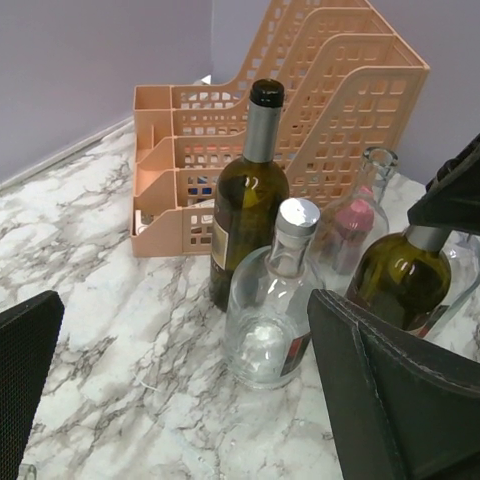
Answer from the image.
Seen from the camera, which direction should I sweep my arm to get from the marble @ (146, 415) over to the wine bottle @ (252, 185): left or right?

Right.

In top-left-origin pixel coordinates, is the y of the marble @ (146, 415) minus the y of the wine bottle @ (252, 185) negative or positive?

Positive.

After a horizontal mirror of the image, is the wine bottle @ (252, 185) found to the right or left of the marble @ (146, 415)?

Left.

